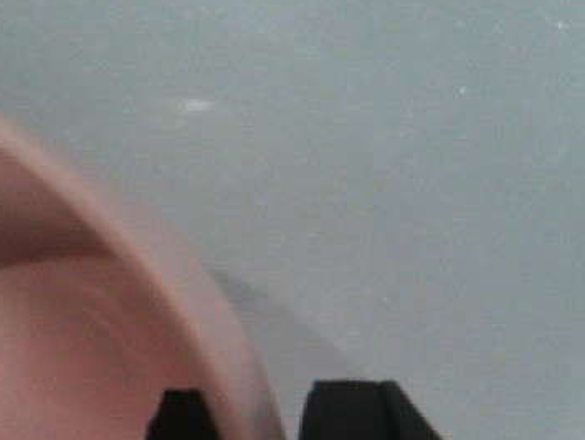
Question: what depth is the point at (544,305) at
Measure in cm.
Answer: 15.3 cm

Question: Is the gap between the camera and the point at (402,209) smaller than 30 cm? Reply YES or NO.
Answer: YES

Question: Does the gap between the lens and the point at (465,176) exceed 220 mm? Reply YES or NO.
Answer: NO

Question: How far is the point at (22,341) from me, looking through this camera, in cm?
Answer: 15.2 cm

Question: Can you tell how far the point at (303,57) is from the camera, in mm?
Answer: 159 mm

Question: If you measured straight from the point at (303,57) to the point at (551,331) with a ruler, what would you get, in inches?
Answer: 2.8 in

